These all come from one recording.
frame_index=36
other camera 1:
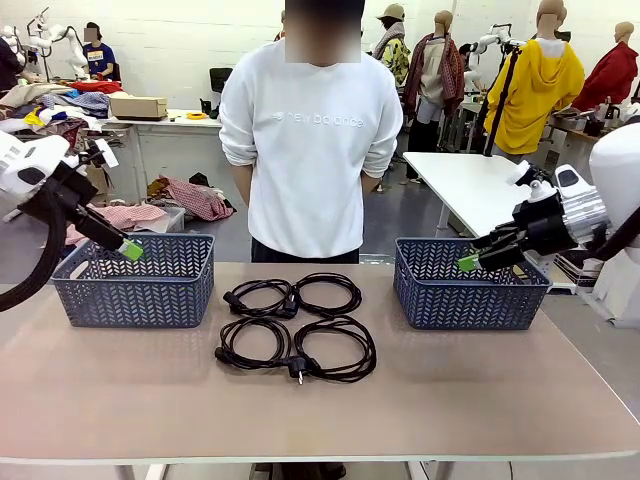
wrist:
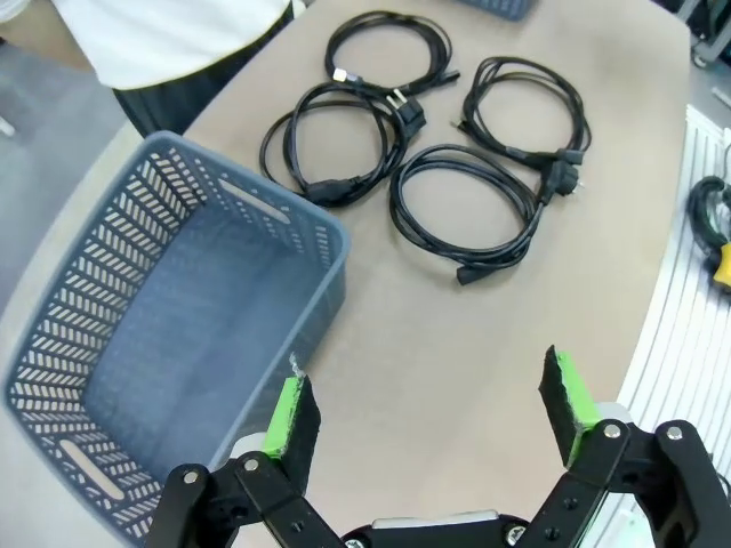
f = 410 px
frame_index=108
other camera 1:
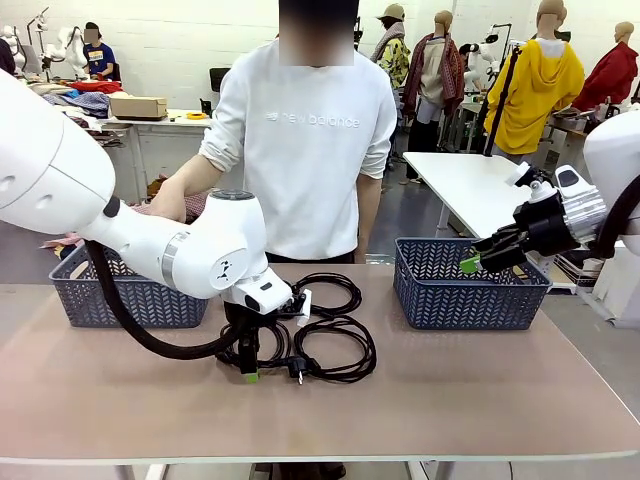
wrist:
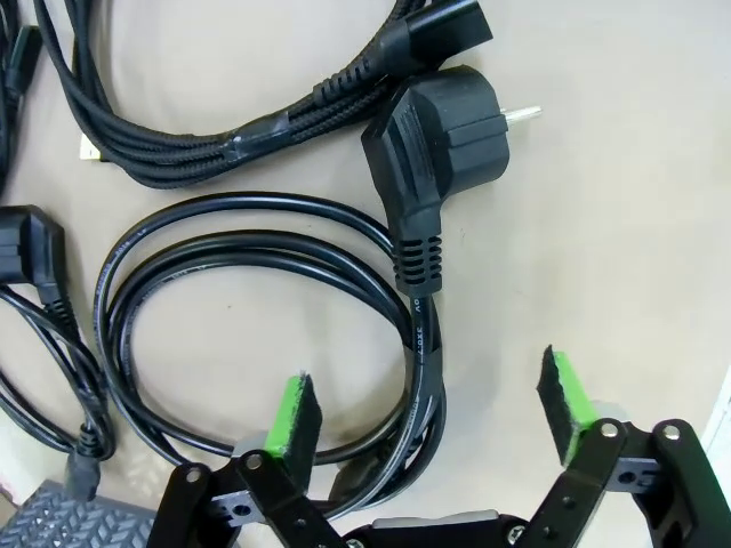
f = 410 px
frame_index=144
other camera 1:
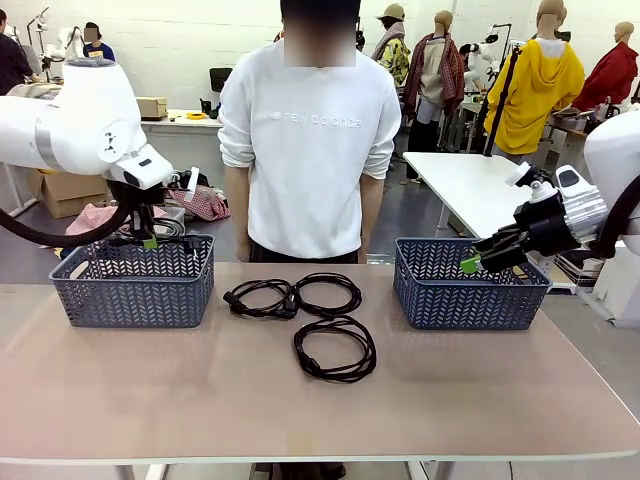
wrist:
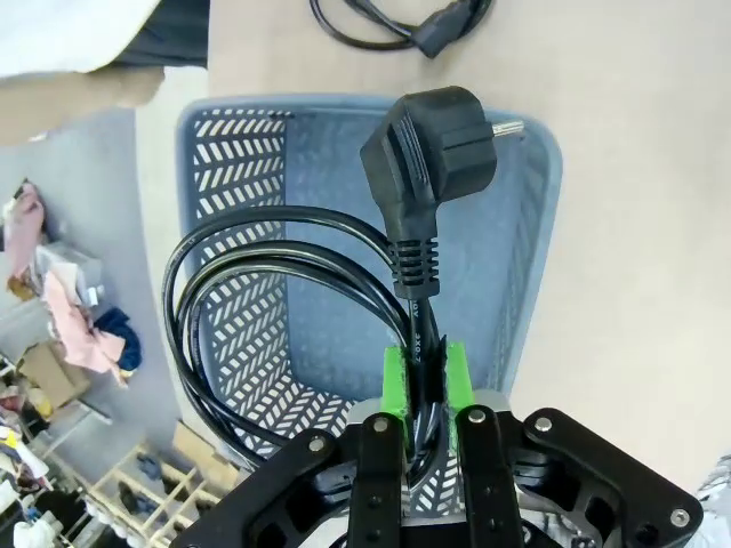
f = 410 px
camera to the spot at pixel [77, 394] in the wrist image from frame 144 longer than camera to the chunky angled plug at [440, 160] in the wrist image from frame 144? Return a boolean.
True

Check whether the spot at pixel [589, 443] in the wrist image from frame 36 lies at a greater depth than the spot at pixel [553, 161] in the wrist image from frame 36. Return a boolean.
False

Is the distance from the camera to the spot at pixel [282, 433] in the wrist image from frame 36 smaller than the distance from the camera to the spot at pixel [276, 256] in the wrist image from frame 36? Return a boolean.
True

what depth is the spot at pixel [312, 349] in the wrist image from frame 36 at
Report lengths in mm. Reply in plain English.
I'd say 377 millimeters.

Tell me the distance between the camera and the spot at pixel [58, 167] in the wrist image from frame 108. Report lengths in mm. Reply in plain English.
About 150 millimeters from the camera.

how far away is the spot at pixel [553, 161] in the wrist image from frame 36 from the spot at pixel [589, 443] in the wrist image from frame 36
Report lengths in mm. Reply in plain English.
Just about 422 millimeters.

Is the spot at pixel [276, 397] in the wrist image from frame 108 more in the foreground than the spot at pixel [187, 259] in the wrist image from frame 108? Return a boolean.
False

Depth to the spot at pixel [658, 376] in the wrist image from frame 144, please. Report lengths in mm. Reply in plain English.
Roughly 308 millimeters.

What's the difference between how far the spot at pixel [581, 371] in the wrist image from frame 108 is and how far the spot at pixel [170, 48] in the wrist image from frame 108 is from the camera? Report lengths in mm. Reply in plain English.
38 millimeters, approximately.

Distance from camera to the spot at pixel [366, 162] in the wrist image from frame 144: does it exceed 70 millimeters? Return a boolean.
True

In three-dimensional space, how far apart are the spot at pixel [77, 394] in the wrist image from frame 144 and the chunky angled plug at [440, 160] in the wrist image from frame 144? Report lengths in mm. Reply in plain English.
My estimate is 3485 millimeters.

